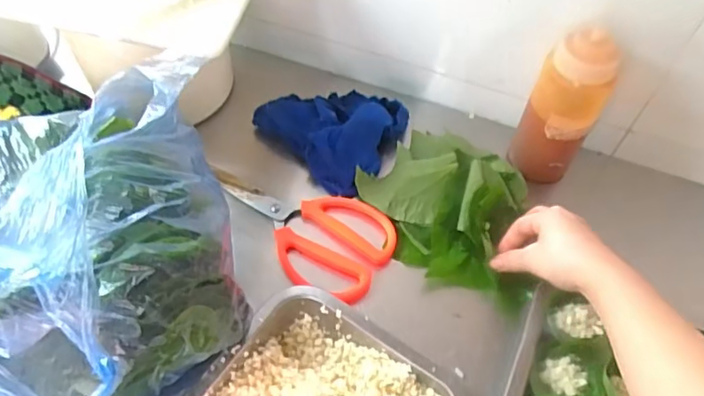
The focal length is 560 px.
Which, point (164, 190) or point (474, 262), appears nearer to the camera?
point (164, 190)

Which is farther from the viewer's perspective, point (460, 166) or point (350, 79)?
point (350, 79)

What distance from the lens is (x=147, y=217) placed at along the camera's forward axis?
1.268 feet

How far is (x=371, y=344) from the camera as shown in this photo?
0.47m

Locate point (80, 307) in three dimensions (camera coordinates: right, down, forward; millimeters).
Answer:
(-170, 69, 350)

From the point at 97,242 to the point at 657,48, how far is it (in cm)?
50.5

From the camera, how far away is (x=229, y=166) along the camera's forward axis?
2.278ft

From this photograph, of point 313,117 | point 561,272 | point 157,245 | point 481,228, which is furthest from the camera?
point 313,117

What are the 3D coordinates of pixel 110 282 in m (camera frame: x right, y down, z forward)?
(-0.161, 0.056, 0.372)

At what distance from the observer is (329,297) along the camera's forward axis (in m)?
0.48

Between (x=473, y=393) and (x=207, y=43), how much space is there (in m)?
0.36

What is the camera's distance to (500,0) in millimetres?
581

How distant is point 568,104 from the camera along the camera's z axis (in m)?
0.52

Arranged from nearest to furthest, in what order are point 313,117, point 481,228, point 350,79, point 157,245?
point 157,245
point 481,228
point 313,117
point 350,79

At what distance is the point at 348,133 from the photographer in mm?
579

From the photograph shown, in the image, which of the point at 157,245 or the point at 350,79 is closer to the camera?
the point at 157,245

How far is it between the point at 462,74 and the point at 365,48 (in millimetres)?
116

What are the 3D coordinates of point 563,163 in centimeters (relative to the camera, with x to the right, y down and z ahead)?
(22.2, -3.6, 58.6)

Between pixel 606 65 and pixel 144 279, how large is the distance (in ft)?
1.35

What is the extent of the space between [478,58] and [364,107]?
0.462 ft

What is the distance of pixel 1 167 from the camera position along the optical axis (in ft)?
1.46

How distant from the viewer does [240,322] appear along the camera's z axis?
1.484 feet

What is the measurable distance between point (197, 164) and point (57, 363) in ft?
0.58
